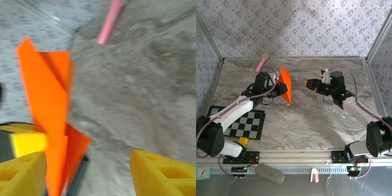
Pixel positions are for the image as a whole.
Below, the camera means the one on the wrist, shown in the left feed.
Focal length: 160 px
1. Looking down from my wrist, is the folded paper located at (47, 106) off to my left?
Yes.
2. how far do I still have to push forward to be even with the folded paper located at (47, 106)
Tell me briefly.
9.7 centimetres forward.
